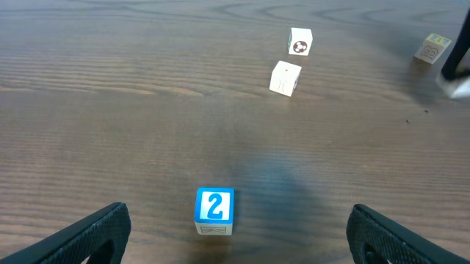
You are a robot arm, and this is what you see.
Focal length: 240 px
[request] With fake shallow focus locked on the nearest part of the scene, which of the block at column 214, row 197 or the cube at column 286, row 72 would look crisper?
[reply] the block
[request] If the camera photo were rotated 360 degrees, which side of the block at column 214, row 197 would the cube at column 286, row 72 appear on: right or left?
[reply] right
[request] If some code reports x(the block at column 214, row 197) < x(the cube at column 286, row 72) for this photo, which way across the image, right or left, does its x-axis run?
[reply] right
